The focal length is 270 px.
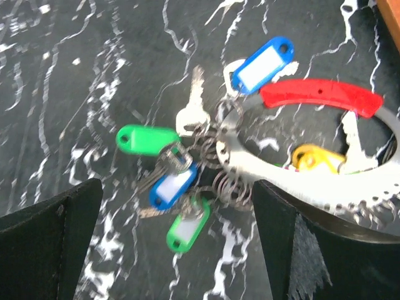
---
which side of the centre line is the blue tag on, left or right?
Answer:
Right.
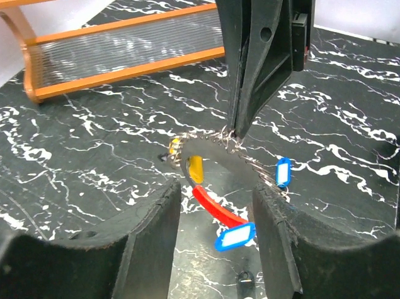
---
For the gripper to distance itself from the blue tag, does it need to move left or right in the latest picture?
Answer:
Left.
